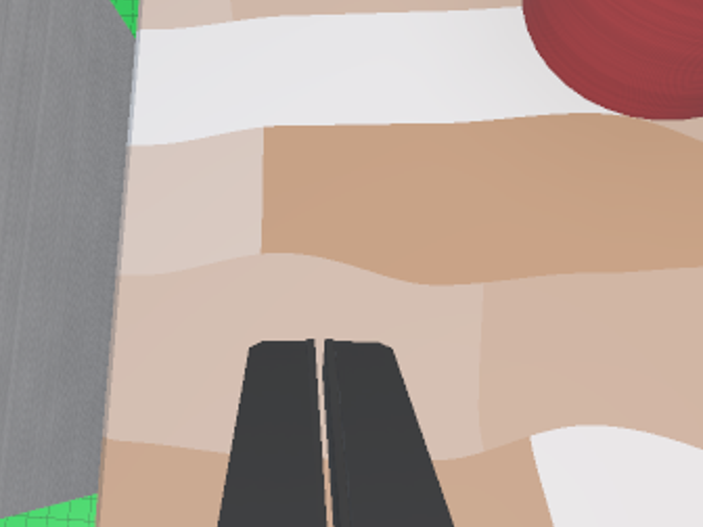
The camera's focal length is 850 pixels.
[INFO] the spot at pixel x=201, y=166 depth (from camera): 244 mm
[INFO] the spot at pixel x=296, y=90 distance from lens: 247 mm
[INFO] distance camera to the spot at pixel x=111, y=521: 227 mm
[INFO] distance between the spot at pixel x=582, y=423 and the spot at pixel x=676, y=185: 68 mm
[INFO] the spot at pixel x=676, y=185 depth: 238 mm
